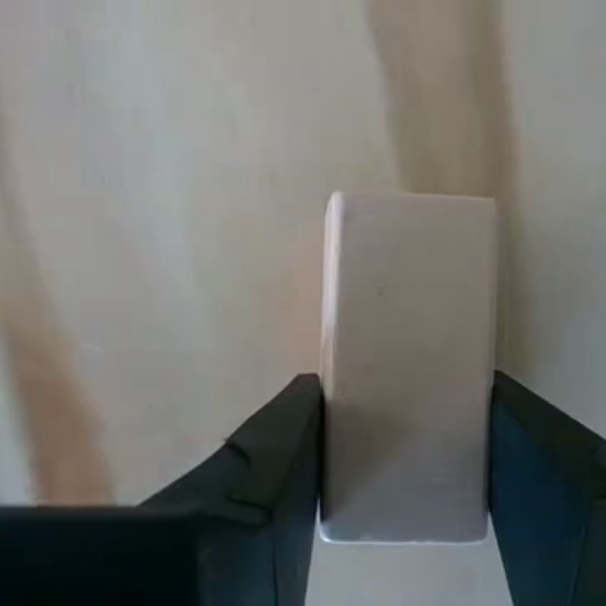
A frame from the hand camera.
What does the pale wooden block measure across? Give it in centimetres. About 2.8 centimeters.
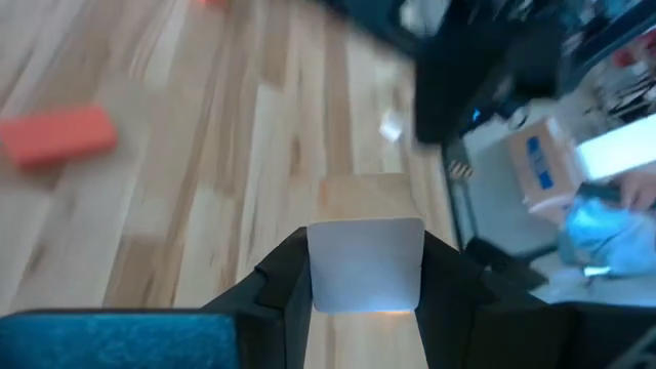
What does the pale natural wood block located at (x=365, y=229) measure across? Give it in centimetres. About 2.9 centimeters.
